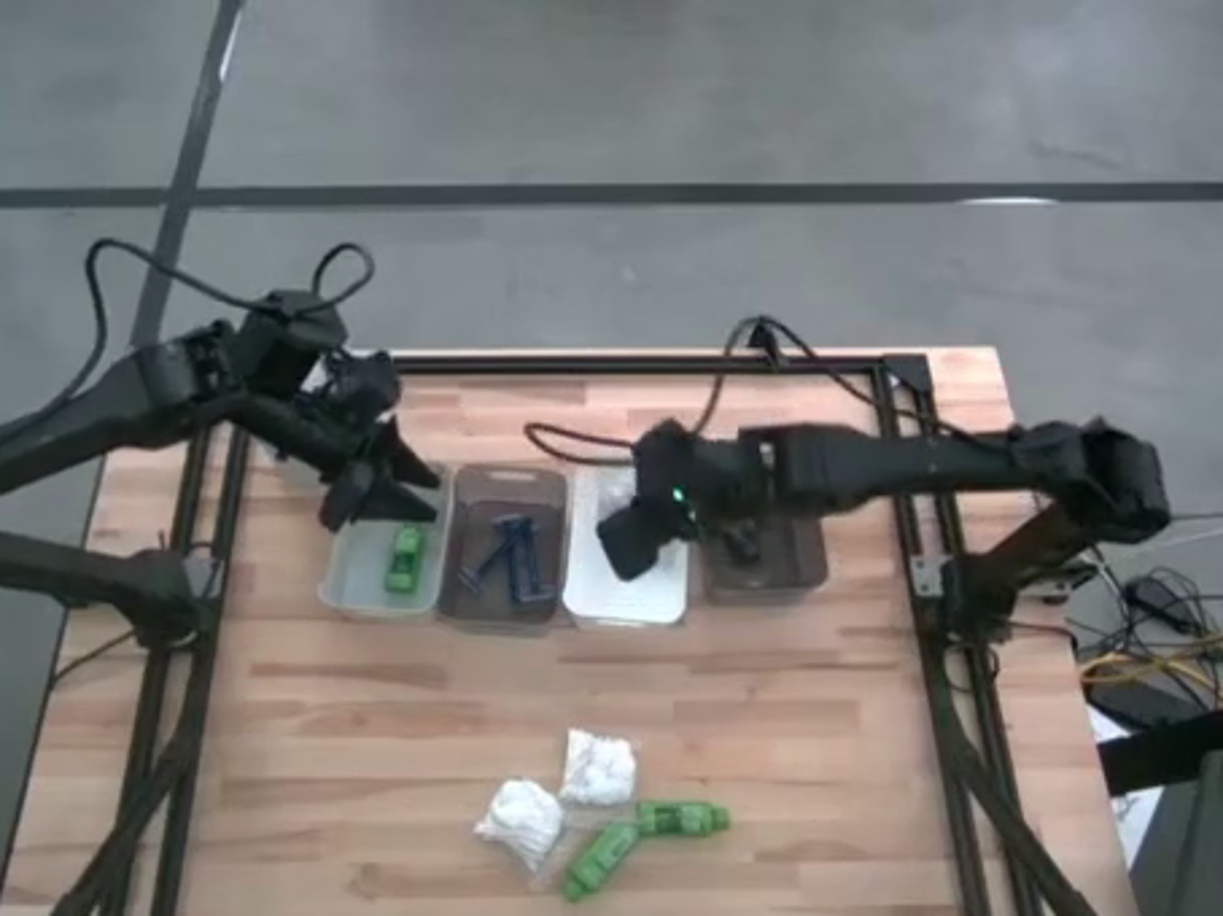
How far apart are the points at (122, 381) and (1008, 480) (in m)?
0.684
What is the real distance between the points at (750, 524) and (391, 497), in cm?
31.4
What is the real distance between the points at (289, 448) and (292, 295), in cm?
13.1
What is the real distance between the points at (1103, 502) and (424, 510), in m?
0.541
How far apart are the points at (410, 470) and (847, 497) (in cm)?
39.0
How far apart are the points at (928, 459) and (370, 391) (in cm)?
45.2
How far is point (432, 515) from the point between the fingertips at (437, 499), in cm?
3.3
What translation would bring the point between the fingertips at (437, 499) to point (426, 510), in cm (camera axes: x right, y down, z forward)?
-0.5, 0.9, -3.5
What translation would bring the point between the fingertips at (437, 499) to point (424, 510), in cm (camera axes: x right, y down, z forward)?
-0.7, 0.9, -3.6
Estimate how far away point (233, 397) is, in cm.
66.4
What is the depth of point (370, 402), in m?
0.718
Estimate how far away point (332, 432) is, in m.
0.723
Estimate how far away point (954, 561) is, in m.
0.905
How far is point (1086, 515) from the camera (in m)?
0.664
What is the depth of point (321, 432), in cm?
72.7
